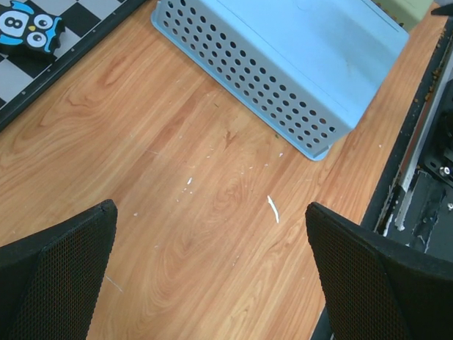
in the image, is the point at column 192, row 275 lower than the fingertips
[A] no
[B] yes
B
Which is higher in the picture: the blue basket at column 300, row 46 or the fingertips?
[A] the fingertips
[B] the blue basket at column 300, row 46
B
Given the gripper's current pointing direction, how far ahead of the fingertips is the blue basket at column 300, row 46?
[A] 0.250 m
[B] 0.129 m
A
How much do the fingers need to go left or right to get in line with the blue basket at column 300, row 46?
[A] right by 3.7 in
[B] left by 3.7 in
A
